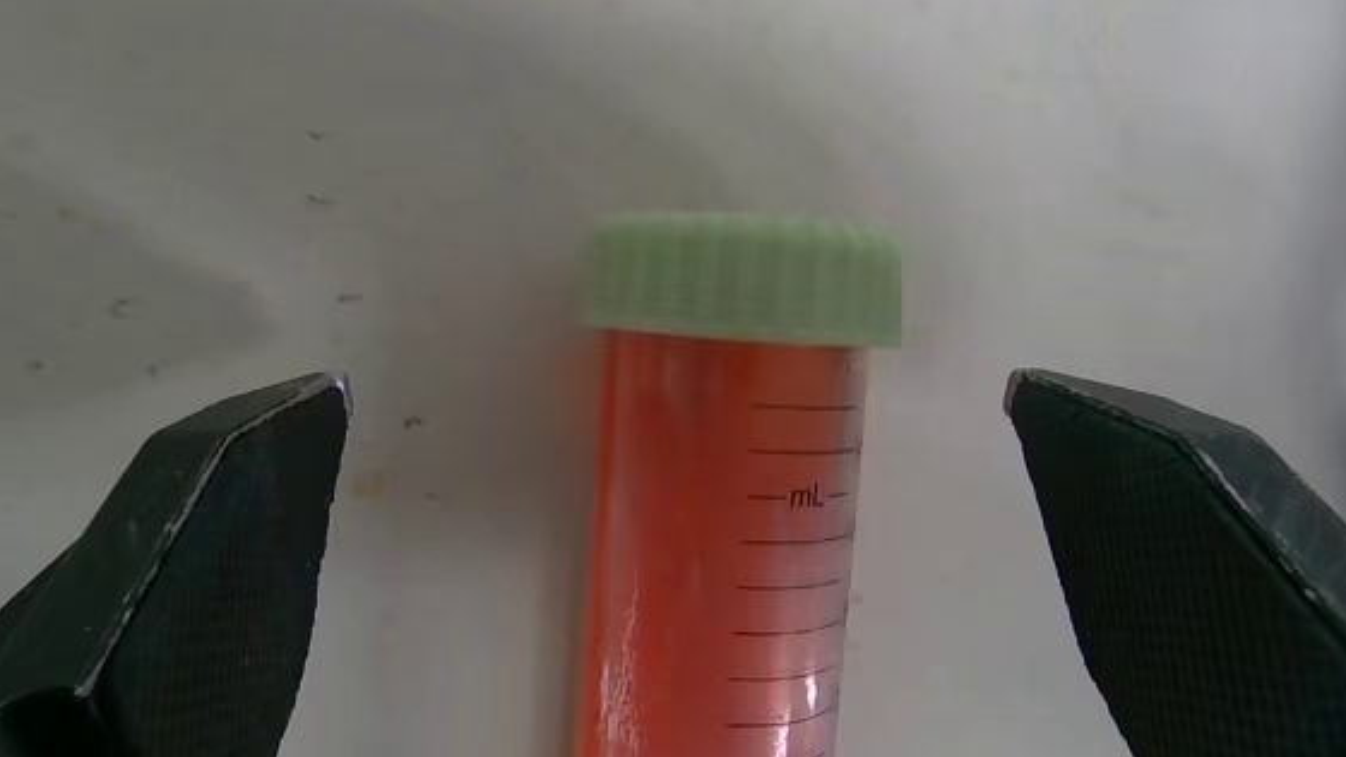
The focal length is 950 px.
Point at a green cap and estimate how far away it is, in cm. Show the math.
Pixel: (681, 272)
Edge pixels: (592, 265), (899, 288)
Size in pixels = sqrt((899 - 592)^2 + (288 - 265)^2) = 308 px
Actual size: about 3.6 cm
Depth = focal length * actual size / size in pixels = 950 * 3.6 / 308 = 11.1 cm
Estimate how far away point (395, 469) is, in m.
0.11
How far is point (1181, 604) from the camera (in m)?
0.07
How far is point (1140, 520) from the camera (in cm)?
7.7
